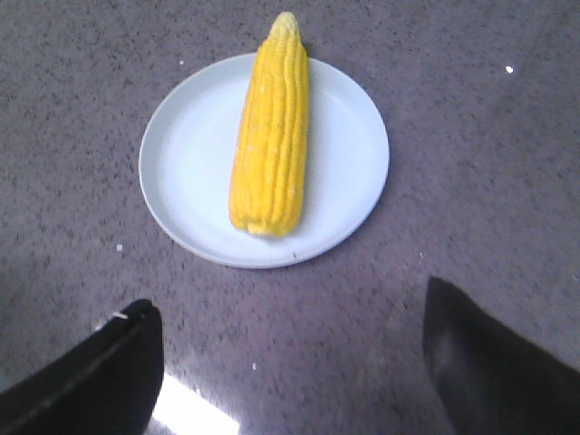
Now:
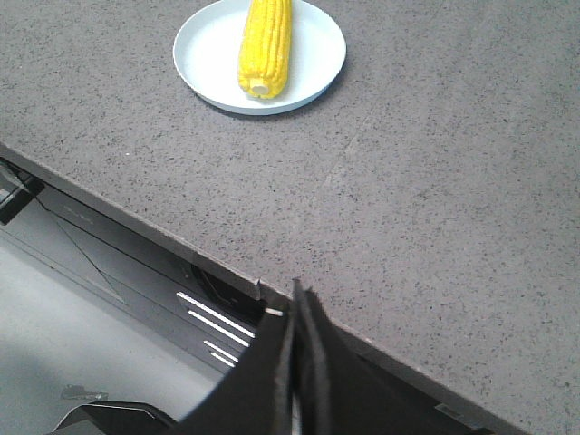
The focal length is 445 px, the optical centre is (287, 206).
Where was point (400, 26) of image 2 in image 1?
[468, 92]
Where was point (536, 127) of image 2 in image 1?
out of view
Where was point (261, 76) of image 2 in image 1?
[263, 222]
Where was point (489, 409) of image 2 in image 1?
out of view
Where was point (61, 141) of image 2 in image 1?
out of view
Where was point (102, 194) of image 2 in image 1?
hidden
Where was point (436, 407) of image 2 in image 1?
out of view
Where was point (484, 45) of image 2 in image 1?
out of view
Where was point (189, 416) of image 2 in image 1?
on the gripper
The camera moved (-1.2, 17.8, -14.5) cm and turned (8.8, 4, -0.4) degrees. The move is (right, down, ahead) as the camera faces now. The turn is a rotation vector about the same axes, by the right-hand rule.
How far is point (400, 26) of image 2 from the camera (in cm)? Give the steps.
Match in image 1: (468, 92)
Lens distortion: small
With the camera's turn undone = (468, 92) rotated by (-8.8, -4, 0.4) degrees = (429, 166)
Disparity in y = 166 − 26 = 140 px
Pixels from centre = 166 − 206 = -40 px
Depth = (focal length × move down − pixels from centre × move ahead) / disparity = (445 × 17.8 − (-40) × (-14.5)) / 140 = (7921 − 580) / 140 = 7341 / 140 = 52.4 cm
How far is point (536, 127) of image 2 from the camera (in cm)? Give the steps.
Match in image 1: out of view, so can't triangulate
Depth ≈ 44.8 cm
